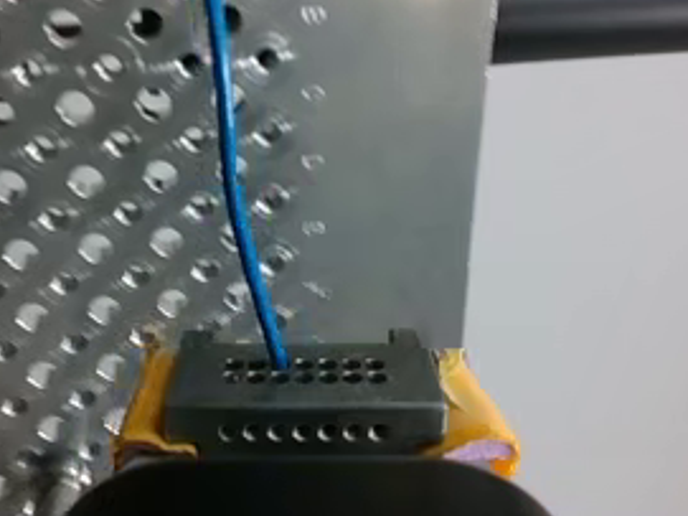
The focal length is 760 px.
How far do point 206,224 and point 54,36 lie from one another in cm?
6.3

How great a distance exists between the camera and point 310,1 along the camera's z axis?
0.647 feet

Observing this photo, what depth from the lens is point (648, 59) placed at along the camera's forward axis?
0.30 m

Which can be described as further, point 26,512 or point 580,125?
point 580,125

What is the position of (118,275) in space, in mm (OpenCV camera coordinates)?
(-65, 5, 216)

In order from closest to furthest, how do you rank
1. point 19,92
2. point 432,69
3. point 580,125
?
point 19,92, point 432,69, point 580,125

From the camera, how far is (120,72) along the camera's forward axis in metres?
0.19

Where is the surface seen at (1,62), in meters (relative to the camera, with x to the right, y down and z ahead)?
(-0.085, -0.049, 0.186)

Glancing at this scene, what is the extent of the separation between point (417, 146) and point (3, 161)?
0.11m

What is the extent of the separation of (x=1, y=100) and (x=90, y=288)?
57 millimetres

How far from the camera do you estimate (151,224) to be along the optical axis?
212 millimetres

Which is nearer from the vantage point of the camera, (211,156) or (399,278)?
(211,156)

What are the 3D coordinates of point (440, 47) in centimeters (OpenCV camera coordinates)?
(2.6, -5.7, 21.0)

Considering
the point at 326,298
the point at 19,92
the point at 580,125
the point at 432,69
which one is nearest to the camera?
the point at 19,92

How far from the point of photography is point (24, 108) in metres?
0.19

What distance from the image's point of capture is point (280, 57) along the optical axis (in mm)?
201

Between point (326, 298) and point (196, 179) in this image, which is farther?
point (326, 298)

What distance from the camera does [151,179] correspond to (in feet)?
0.68

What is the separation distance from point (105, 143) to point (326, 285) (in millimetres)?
77

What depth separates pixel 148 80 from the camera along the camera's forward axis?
196mm

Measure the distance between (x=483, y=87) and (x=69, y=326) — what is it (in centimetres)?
13.7

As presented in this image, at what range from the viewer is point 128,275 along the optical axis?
0.715 ft

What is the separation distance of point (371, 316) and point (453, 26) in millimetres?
89
